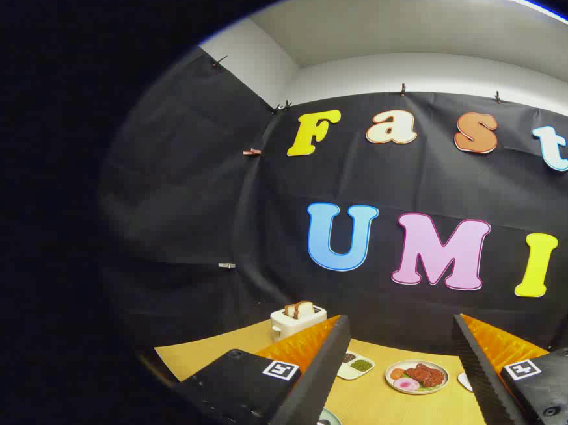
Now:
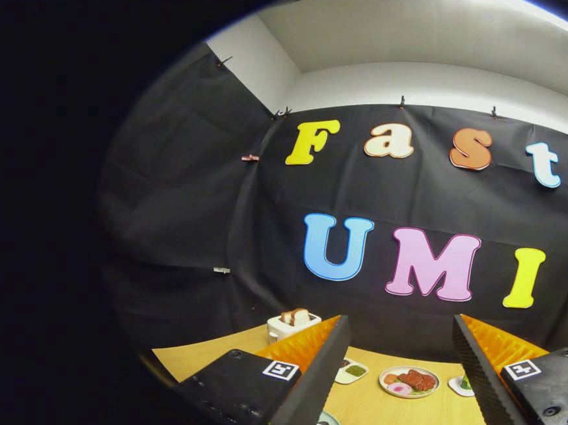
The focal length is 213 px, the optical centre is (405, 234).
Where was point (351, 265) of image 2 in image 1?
[356, 254]
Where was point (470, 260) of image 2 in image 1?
[479, 246]
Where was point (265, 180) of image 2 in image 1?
[267, 173]
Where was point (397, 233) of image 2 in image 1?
[403, 220]
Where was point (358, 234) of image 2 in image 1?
[362, 222]
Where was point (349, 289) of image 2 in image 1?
[355, 279]
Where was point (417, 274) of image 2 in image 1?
[424, 262]
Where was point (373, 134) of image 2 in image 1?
[374, 122]
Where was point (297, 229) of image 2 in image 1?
[301, 219]
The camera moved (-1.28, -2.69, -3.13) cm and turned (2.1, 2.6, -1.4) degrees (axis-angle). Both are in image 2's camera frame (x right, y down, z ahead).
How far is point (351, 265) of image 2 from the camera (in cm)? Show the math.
In image 1: (356, 254)
Lens distortion: too large to triangulate
Depth by eye ≈ 84.9 cm
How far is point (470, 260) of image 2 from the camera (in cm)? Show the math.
In image 1: (479, 246)
Lens distortion: small
Corrected for the turn = (479, 246) rotated by (-2.1, -2.6, 1.4) degrees = (468, 255)
Shift in y = 255 − 260 = -5 px, too small to triangulate
Depth by eye ≈ 78.4 cm
